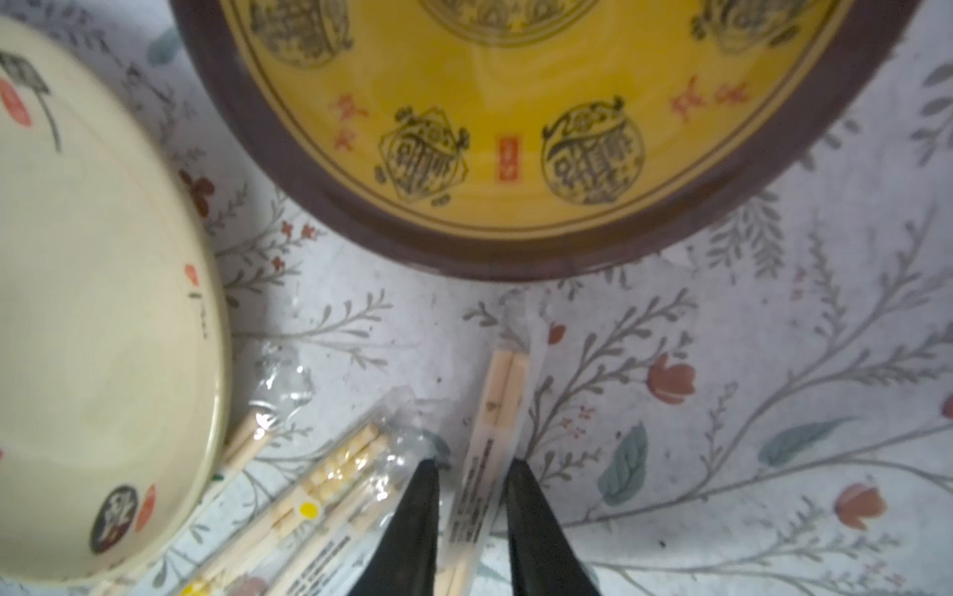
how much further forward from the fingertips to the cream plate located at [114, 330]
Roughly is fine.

1 inch

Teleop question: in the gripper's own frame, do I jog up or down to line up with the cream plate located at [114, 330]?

up

